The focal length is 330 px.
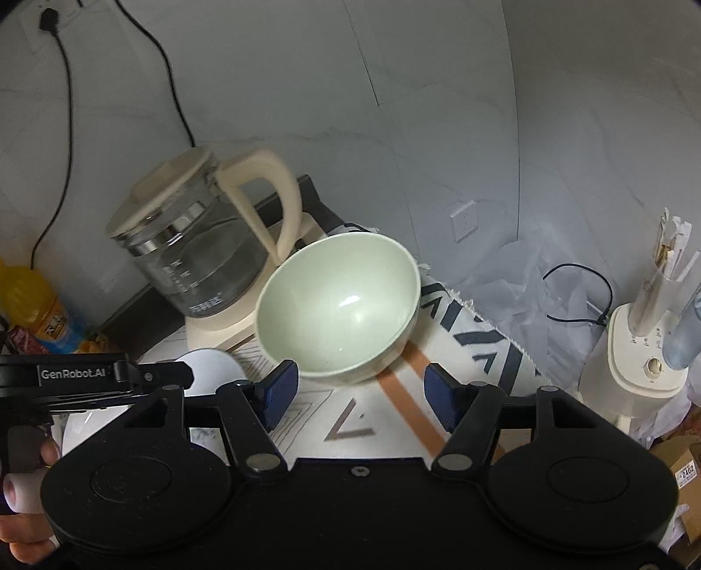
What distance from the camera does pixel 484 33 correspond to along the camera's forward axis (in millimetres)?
488

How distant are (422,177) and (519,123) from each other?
33.3cm

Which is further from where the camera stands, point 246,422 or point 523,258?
point 523,258

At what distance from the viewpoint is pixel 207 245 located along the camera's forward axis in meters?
0.295

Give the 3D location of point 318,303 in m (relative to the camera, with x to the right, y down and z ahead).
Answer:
(-0.044, 0.014, 0.342)

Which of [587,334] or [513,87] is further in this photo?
[587,334]

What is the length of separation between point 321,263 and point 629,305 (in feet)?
1.960

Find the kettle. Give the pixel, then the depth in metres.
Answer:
[196,254], 0.291 metres

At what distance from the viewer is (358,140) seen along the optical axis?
521mm

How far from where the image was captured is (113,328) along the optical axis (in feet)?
1.423

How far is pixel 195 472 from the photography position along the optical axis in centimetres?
4.8

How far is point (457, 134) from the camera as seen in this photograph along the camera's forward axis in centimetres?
62.1

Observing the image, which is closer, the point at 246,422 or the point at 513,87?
the point at 246,422

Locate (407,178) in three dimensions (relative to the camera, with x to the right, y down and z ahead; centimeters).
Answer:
(9.4, -22.3, 62.3)

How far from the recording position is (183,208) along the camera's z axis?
0.265m

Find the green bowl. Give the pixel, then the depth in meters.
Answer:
(336, 307), 0.346 meters

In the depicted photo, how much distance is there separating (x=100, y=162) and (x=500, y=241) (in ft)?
3.295

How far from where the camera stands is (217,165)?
0.289 metres

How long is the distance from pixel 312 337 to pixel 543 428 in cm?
28.3
